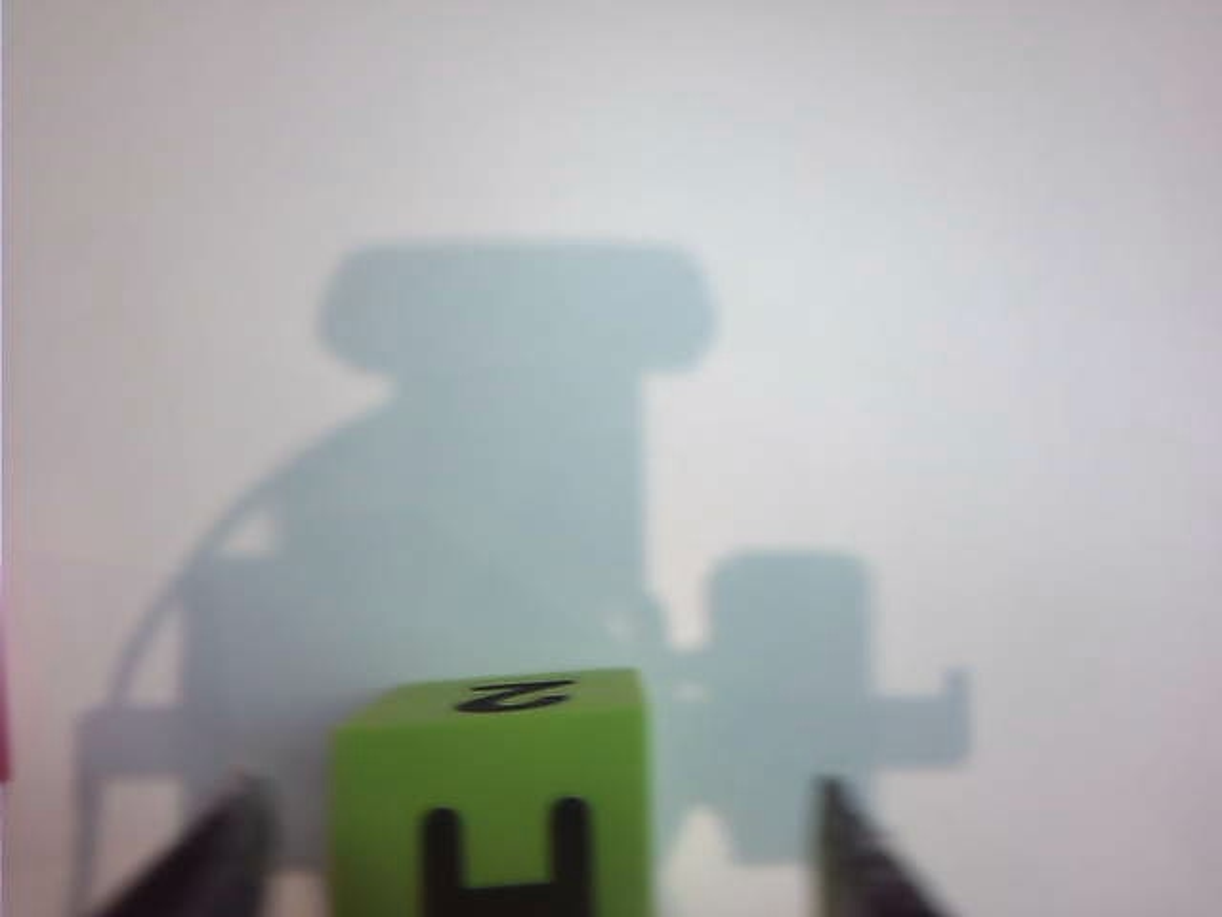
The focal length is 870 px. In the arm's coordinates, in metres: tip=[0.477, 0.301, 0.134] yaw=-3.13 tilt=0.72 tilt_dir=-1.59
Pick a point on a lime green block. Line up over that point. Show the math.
Lime green block: at (493, 749)
Where the gripper would land: (560, 737)
Offset right in the image ~ -0.011 m
Offset up in the image ~ -0.002 m
Image right, in the arm's axes = (cos(yaw), sin(yaw)) = (cos(-3.13), sin(-3.13)) = (-1.000, -0.012)
Image up, in the arm's axes = (-sin(yaw), cos(yaw)) = (0.012, -1.000)
Move = offset right * image right + offset up * image up = -0.011 * (-1.000, -0.012) + (-0.002) * (0.012, -1.000) = (0.011, 0.002) m
Goal = tip + move = (0.477, 0.301) + (0.011, 0.002) = (0.488, 0.303) m
Length of the move = sqrt(0.011**2 + 0.002**2) = 0.011 m
Already lined up (within 0.02 m)? 0.011 < 0.02, so yes
